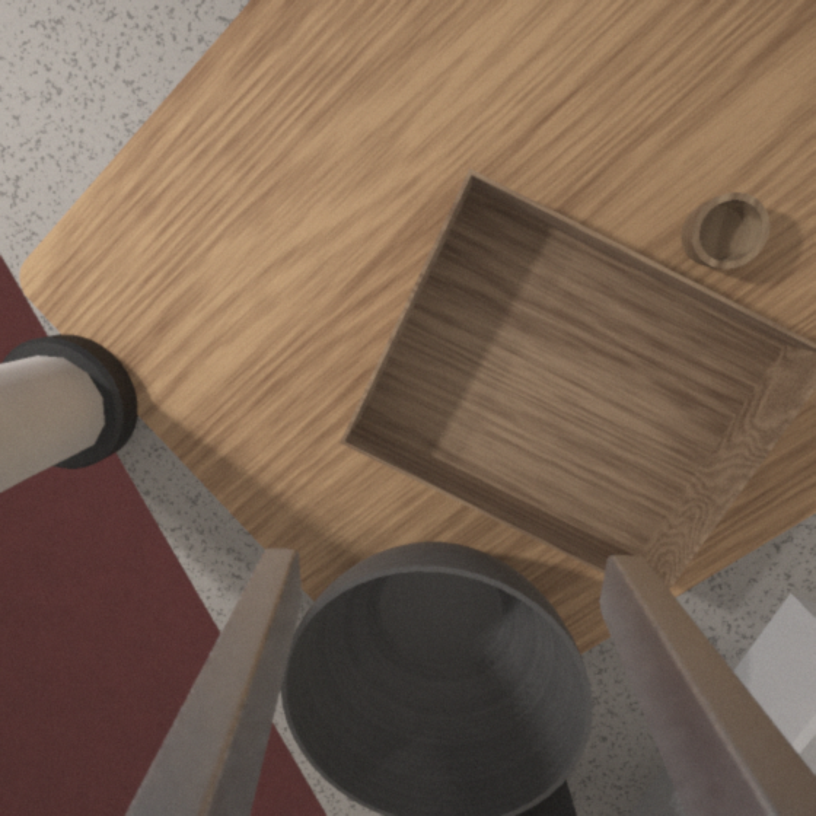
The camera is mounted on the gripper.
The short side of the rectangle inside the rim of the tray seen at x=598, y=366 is 15.7 cm.
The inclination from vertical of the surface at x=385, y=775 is 11°.
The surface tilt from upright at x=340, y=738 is 14°.
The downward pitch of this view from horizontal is 74°.
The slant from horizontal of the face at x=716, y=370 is 0°.
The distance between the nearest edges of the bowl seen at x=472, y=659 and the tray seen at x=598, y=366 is 1.9 cm.
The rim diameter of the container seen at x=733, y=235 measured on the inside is 3.1 cm.
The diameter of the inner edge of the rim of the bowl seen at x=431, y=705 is 16.5 cm.
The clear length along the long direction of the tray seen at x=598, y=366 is 20.3 cm.
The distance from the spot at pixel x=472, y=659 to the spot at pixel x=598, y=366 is 22.3 cm.
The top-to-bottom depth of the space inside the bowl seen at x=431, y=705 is 8.7 cm.
